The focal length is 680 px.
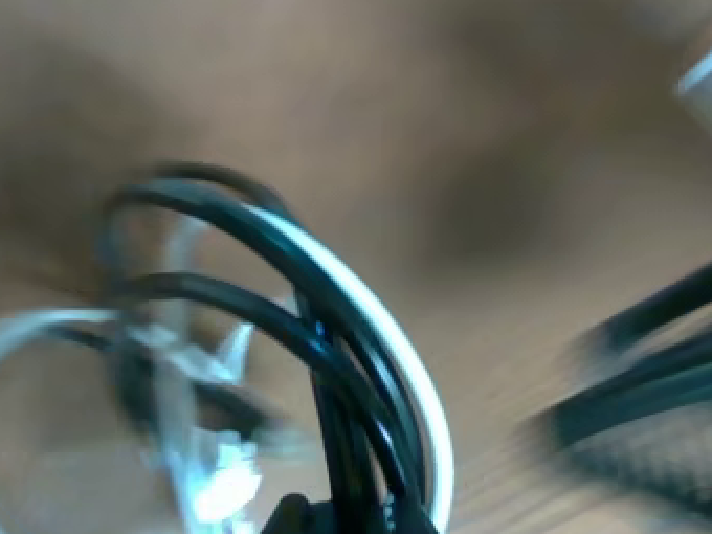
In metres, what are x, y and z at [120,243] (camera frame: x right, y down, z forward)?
(-0.093, -0.009, 0.268)

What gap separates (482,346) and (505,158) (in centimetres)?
9.4

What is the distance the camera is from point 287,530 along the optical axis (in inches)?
3.12

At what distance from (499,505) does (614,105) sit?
0.215 metres

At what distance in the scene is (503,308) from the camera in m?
0.314

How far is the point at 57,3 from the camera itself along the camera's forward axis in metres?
0.282

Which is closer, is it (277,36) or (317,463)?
(317,463)

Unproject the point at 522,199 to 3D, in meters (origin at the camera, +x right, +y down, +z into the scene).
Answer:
(0.080, -0.032, 0.331)

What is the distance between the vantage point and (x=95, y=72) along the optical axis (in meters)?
0.280

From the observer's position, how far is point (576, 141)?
1.147ft

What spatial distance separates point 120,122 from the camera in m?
0.279

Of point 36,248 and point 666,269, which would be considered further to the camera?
point 666,269

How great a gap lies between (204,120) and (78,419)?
0.131 metres

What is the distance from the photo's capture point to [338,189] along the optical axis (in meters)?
0.302

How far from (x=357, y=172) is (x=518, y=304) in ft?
0.317

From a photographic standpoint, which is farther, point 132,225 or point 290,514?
point 132,225

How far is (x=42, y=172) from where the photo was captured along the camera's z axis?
0.870ft
